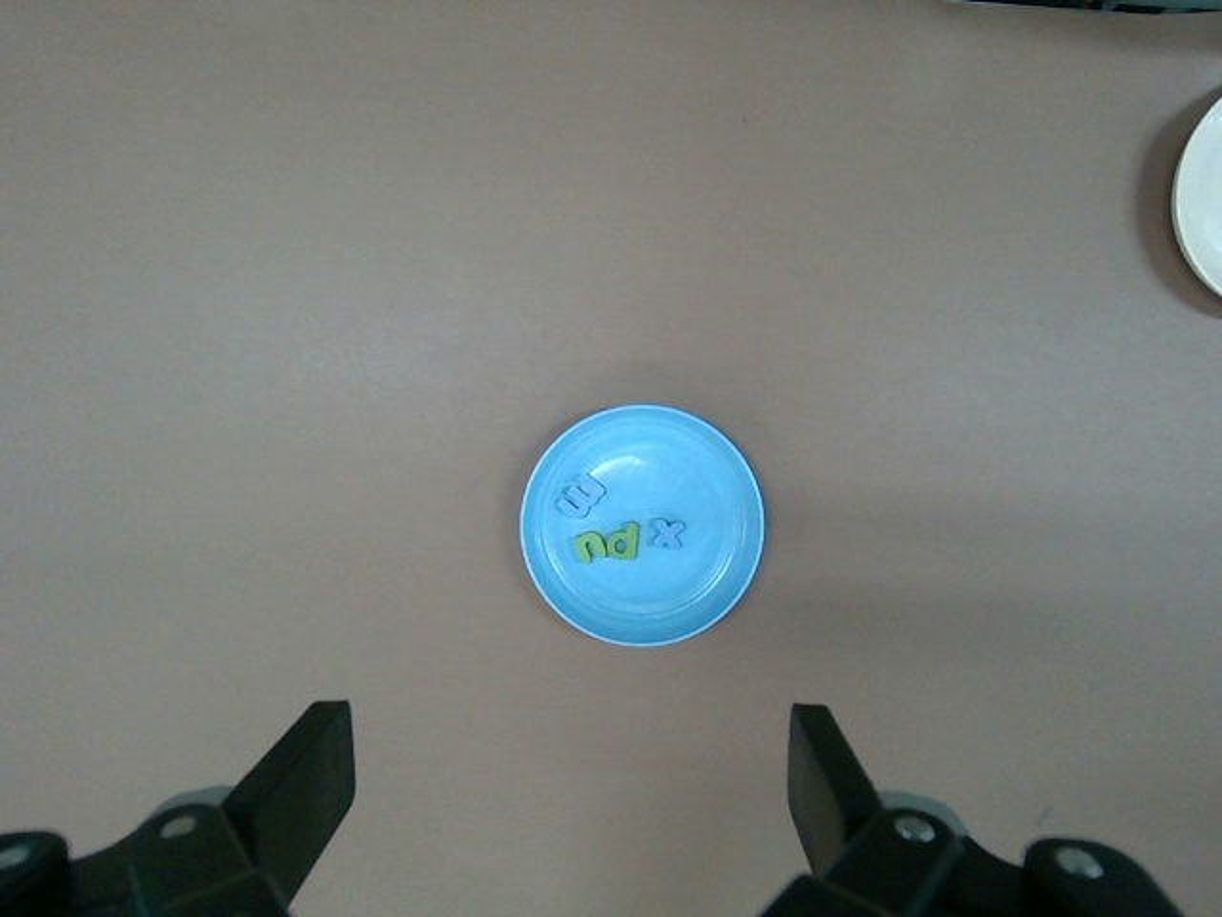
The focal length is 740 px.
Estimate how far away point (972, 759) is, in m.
0.644
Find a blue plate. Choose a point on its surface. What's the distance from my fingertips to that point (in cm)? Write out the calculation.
Where the fingertips would meet: at (570, 746), depth: about 16.4 cm
Blue plate: at (642, 507), depth: about 62.5 cm
Ahead = object depth - fingertip depth = 62.5 - 16.4 = 46.1 cm
Right of the fingertips: about 3.2 cm
Down from the fingertips: about -2.8 cm
Total distance = sqrt(ahead^2 + right^2 + down^2) = sqrt(46.1^2 + 3.2^2 + (-2.8)^2) = 46.3 cm
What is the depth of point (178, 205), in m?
0.615
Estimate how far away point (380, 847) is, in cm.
65.0
